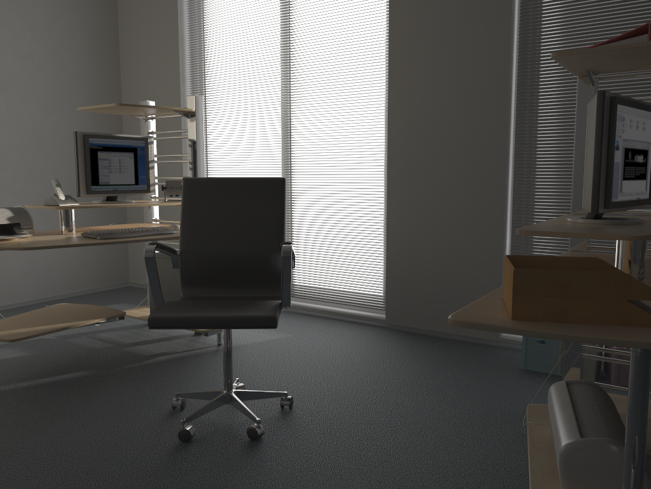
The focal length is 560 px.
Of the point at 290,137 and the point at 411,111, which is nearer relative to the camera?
the point at 411,111

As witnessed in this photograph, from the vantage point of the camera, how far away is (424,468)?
80.3 inches

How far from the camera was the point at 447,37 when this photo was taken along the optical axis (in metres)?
3.50

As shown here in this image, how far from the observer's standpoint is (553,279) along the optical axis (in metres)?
1.23

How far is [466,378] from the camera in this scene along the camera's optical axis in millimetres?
2952

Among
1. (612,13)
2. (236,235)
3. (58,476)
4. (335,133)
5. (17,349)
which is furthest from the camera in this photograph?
(335,133)

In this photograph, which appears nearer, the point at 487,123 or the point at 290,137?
the point at 487,123

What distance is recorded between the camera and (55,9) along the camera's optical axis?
4.70 m

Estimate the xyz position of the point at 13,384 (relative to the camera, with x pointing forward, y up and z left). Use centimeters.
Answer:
(287, -71, 159)

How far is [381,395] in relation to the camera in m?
2.72

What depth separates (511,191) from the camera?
3.51 m

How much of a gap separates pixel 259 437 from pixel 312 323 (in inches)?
70.7

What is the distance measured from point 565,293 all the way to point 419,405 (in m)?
1.52

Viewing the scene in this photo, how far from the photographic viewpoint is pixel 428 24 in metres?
3.56

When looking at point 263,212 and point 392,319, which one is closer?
point 263,212

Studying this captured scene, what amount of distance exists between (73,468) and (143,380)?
89cm

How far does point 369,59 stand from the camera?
402 cm

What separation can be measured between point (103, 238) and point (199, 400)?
37.7 inches

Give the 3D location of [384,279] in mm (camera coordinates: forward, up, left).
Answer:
(3997, -246, -421)

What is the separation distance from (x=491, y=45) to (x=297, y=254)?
2.04 metres

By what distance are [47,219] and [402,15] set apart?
331 cm

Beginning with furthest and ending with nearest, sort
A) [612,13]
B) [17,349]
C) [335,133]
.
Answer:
1. [335,133]
2. [17,349]
3. [612,13]

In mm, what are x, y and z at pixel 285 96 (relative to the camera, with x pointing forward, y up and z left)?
(4437, 1163, 318)
